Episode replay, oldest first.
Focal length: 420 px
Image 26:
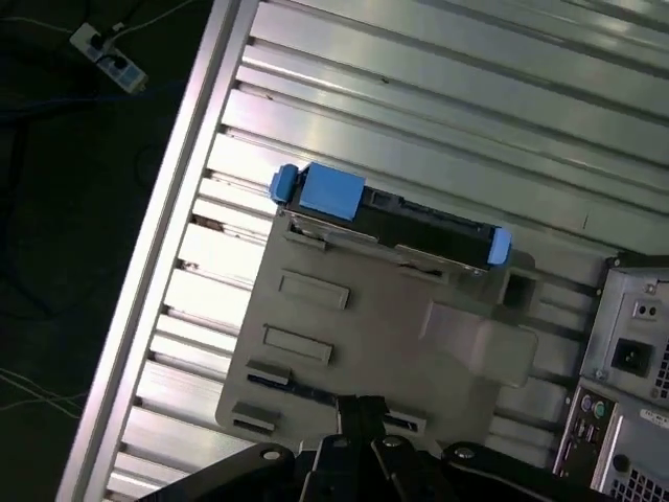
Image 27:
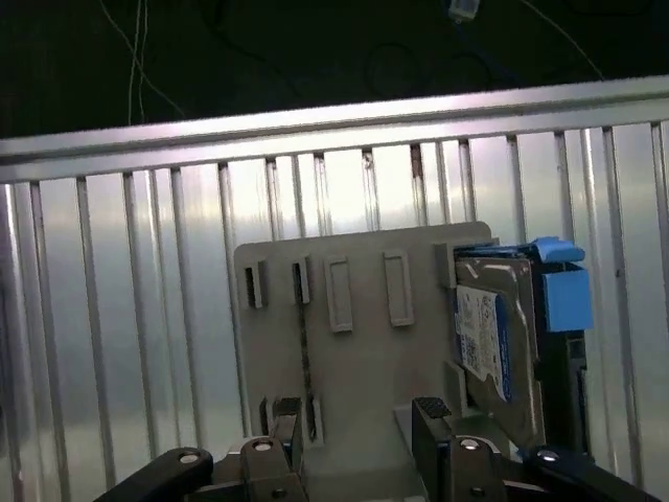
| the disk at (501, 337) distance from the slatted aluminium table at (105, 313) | 30.4cm. |
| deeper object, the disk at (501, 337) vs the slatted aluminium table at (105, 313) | The slatted aluminium table. |
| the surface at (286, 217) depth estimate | 34.2cm. |
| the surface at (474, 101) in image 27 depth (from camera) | 33.8cm. |
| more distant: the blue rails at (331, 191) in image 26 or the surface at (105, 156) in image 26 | The surface at (105, 156) in image 26. |
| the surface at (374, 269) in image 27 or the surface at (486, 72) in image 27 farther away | The surface at (486, 72) in image 27. |
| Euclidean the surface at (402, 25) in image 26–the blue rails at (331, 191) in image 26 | 24.3cm. |
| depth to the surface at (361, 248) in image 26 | 33.4cm. |
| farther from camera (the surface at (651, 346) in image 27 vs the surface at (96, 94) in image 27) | The surface at (96, 94) in image 27. |
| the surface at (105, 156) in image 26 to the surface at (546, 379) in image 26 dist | 122.0cm. |
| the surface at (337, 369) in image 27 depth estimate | 33.3cm. |
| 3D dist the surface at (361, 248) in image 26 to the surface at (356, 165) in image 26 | 7.2cm. |
